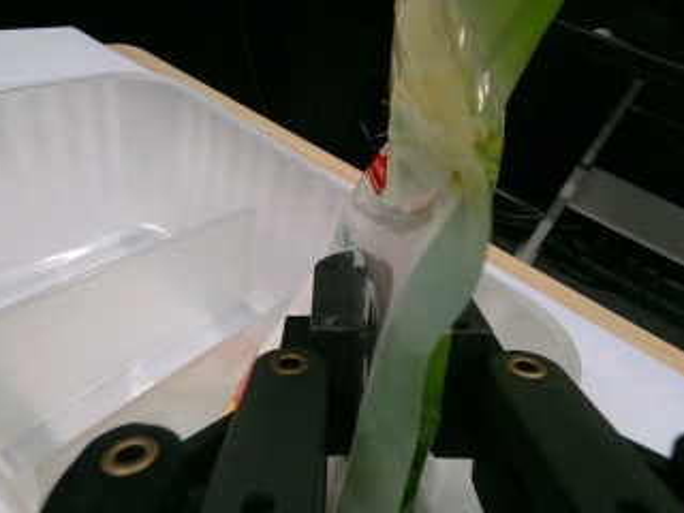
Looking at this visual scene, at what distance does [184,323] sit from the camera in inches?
8.78

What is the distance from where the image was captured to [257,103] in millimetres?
1418

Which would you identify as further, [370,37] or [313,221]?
[370,37]

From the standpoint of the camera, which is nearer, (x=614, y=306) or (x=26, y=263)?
(x=26, y=263)

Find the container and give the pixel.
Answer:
(73, 214)

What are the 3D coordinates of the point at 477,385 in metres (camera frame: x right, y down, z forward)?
(0.021, 0.020, 0.073)

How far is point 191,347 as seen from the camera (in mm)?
224

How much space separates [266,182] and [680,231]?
1.52 m

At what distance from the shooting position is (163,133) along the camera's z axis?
240 mm

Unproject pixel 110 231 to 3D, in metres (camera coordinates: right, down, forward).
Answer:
(-0.131, -0.014, 0.258)

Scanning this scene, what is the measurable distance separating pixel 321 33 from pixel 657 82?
803mm

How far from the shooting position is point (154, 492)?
5.1 cm

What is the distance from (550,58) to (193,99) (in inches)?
44.95

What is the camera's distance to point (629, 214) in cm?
140.5

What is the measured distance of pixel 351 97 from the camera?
1285mm

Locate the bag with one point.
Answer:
[437,214]

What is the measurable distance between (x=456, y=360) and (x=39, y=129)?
0.689 ft

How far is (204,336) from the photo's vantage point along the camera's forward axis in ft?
0.75

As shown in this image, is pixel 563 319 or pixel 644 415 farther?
pixel 563 319
